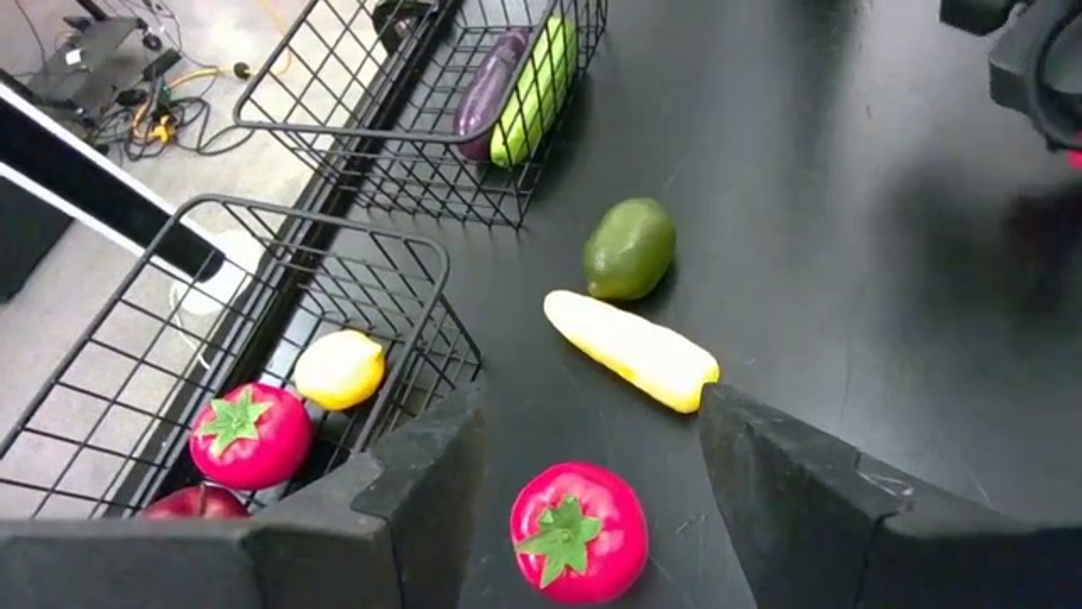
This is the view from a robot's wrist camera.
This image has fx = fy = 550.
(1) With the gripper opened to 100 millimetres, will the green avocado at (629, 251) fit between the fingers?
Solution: Yep
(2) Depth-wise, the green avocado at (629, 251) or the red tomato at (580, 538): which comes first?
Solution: The red tomato
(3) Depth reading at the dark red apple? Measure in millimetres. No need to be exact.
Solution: Approx. 335 millimetres
